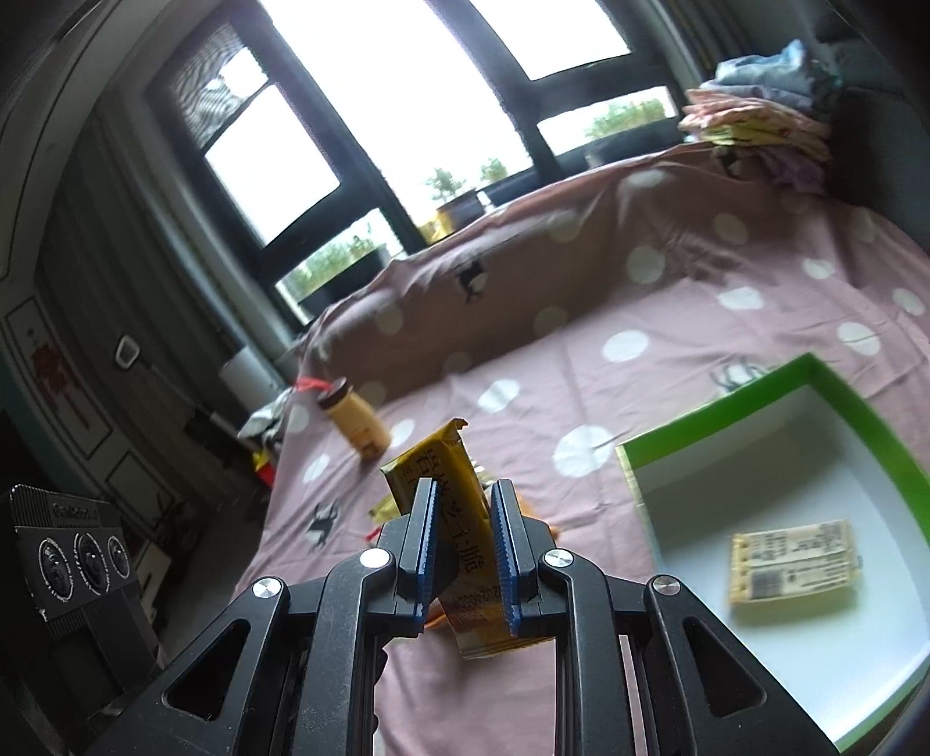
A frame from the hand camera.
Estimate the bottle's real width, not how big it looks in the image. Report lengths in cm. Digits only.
6.5
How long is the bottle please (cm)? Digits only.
14.3
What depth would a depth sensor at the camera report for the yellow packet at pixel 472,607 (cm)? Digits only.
12.1
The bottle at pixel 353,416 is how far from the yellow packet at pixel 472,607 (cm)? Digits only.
48.8
